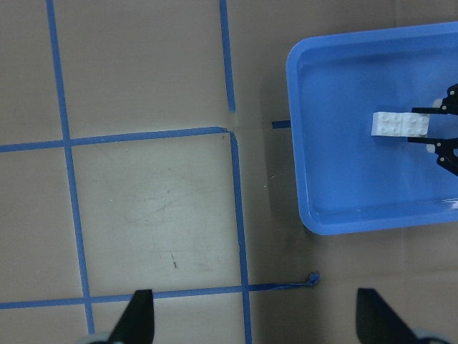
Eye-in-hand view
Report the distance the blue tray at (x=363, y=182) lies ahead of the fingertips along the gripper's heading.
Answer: Estimated 32.7 cm.
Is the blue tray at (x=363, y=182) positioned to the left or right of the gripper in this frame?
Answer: Right!
